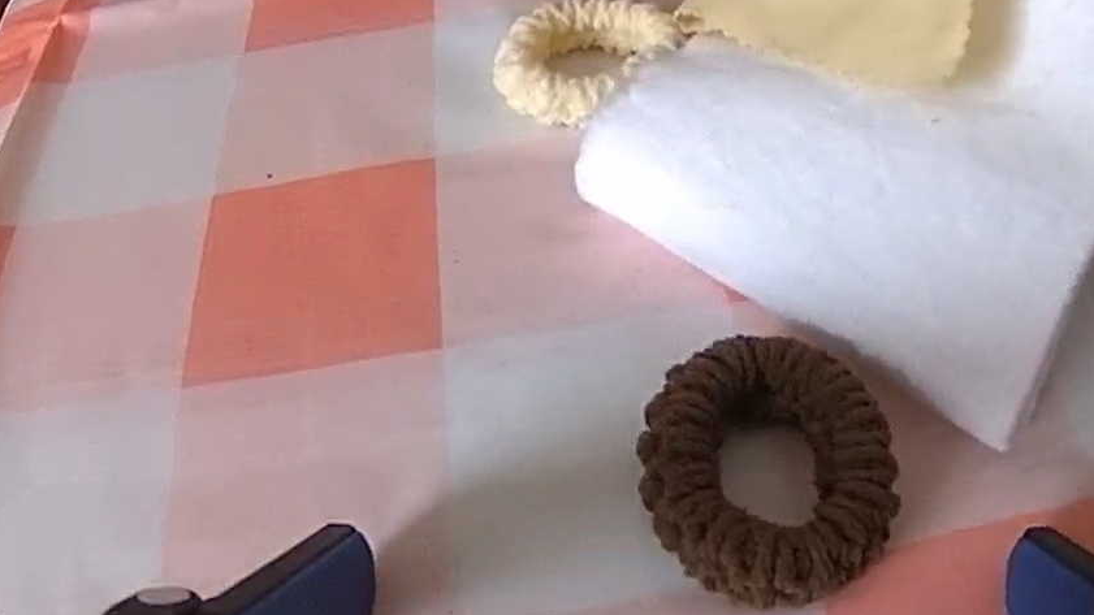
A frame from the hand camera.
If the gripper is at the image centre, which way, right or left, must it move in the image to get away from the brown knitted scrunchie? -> Left
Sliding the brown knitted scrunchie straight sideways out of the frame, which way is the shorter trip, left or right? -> Right
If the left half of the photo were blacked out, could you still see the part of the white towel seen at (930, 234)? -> Yes
